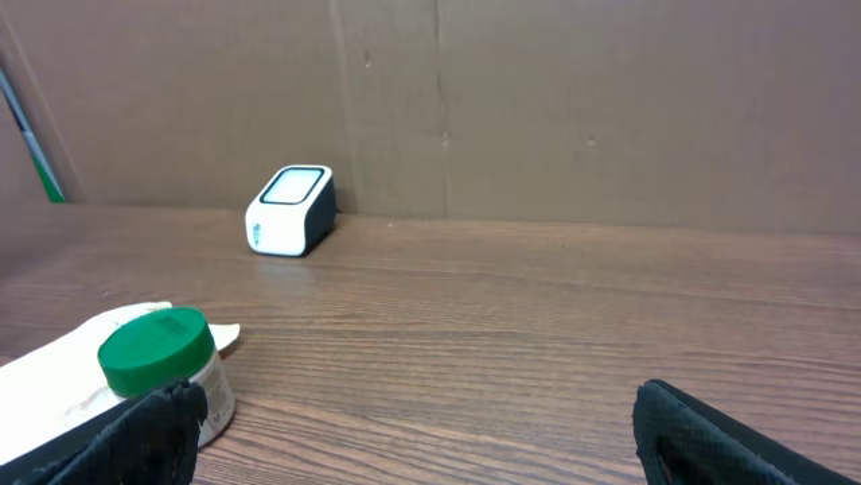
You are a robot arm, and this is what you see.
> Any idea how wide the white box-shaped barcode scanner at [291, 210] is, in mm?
117 millimeters.
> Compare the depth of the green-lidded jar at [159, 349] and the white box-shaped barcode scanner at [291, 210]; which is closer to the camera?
The green-lidded jar.
